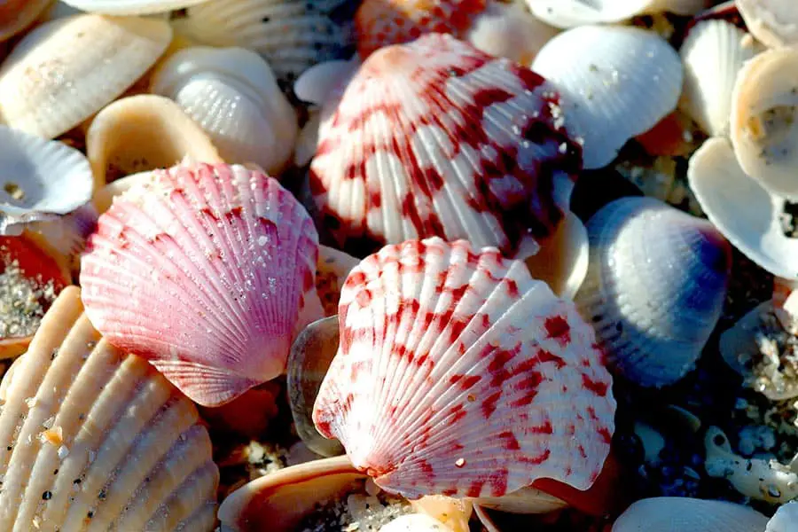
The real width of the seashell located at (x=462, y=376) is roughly 2.9 centimetres.
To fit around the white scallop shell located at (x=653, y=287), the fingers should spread 2.1 centimetres.
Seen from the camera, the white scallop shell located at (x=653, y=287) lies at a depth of 14.1 centimetres.
